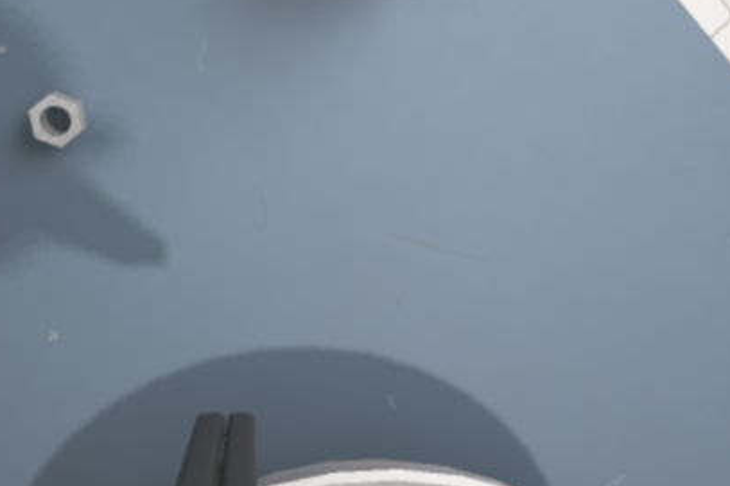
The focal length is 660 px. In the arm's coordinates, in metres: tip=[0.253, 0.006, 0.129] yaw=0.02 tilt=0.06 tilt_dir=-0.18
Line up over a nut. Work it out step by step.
Nut: at (43, 126)
Going straight down, the gripper lands at: (227, 304)
Offset right in the picture ≈ -0.050 m
Offset up in the picture ≈ 0.057 m
Picture right, in the arm's axes = (cos(yaw), sin(yaw)) = (cos(0.02), sin(0.02)) = (1.000, 0.020)
Picture up, in the arm's axes = (-sin(yaw), cos(yaw)) = (-0.020, 1.000)
Move = offset right × picture right + offset up × picture up = -0.050 × (1.000, 0.020) + 0.057 × (-0.020, 1.000) = (-0.051, 0.056) m
Target = tip + move = (0.253, 0.006) + (-0.051, 0.056) = (0.202, 0.062) m
Length of the move = √((-0.051)² + 0.056²) = 0.076 m
Lined up before the move (within 0.02 m)? 0.076 ≥ 0.02, so no
